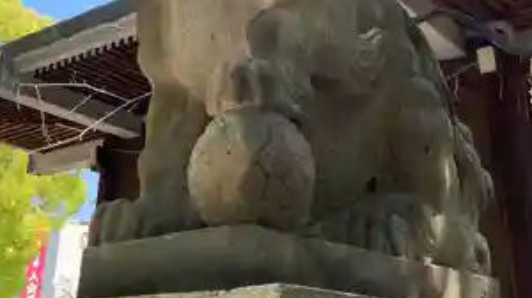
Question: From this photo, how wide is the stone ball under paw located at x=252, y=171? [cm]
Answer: 18 cm

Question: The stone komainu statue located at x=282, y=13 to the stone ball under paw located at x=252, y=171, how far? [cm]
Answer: 35 cm

